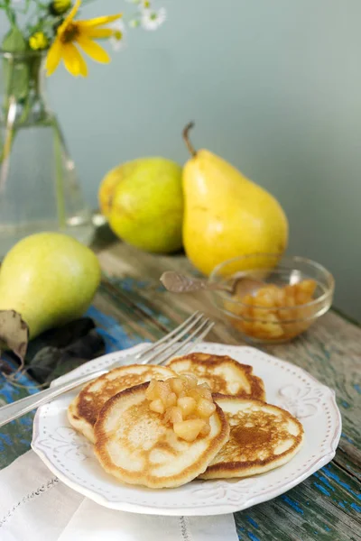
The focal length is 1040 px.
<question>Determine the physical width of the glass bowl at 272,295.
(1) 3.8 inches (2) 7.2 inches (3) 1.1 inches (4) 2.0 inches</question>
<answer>(1) 3.8 inches</answer>
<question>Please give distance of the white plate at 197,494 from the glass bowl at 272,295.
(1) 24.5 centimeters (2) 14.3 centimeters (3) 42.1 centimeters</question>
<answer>(1) 24.5 centimeters</answer>
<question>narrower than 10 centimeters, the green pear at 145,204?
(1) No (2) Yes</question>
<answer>(2) Yes</answer>
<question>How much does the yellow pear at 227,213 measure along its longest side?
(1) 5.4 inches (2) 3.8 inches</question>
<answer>(1) 5.4 inches</answer>
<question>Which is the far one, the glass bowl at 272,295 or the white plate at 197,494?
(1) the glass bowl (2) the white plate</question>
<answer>(1) the glass bowl</answer>
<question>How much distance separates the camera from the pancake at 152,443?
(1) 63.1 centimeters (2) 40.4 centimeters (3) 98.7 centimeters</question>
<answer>(1) 63.1 centimeters</answer>
